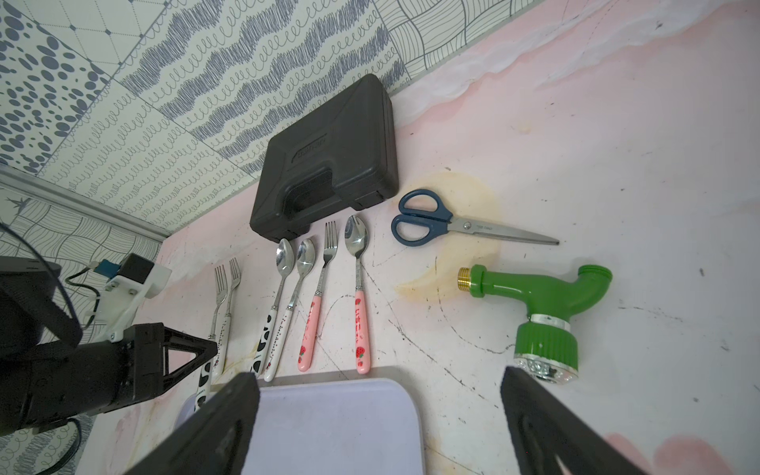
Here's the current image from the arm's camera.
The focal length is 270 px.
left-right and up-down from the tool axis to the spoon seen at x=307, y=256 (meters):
0.101 left, then 0.109 down
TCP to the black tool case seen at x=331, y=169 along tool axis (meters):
0.286
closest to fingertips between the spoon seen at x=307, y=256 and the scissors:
scissors
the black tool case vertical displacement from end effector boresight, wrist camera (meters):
0.002 up
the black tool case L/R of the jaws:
left
